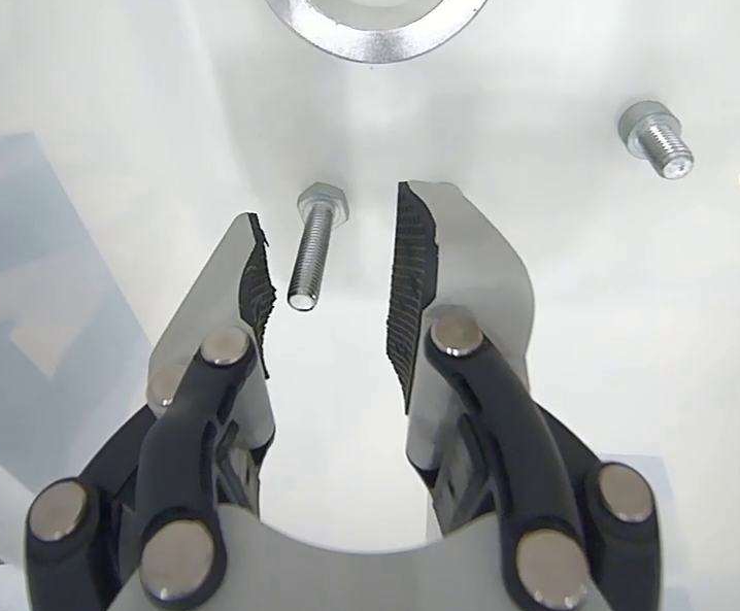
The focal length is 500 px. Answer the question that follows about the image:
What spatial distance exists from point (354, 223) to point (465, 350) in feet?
0.25

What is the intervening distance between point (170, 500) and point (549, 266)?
124 mm

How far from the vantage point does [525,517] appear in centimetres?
6.7

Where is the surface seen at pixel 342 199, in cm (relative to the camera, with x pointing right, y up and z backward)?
(-1.0, 3.0, -14.0)

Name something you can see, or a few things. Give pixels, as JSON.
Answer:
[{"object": "long bolt", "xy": [311, 251]}]

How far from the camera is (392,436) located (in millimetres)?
248

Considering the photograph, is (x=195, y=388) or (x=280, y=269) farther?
(x=280, y=269)

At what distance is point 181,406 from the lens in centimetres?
8.0

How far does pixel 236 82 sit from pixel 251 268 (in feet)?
0.17

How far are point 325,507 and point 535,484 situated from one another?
0.28 metres

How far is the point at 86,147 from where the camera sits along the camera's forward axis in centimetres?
14.0

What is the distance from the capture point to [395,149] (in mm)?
129

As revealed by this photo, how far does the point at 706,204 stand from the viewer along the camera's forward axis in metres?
0.13

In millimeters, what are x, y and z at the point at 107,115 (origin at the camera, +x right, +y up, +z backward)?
(-75, 52, -131)

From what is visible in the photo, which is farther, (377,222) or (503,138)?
(377,222)

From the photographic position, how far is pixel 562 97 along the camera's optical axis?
0.11 m

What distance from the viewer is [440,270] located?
98mm

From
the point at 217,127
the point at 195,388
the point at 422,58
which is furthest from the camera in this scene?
the point at 217,127
